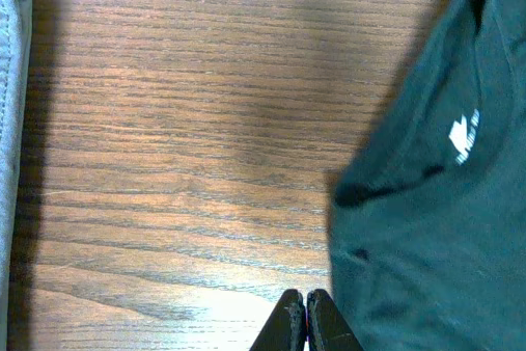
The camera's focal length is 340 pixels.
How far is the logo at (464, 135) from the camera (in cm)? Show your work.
Physical span ≈ 1.4 cm
Edge pixels: (450, 130), (474, 140)
Span in the image = √((474 - 450)² + (140 - 130)²) = 26 px
Depth = focal length × physical span / span in the image = 340 × 1.4 / 26 = 18.3 cm
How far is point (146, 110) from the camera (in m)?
0.189
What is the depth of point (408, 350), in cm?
18.6
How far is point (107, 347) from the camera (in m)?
0.181
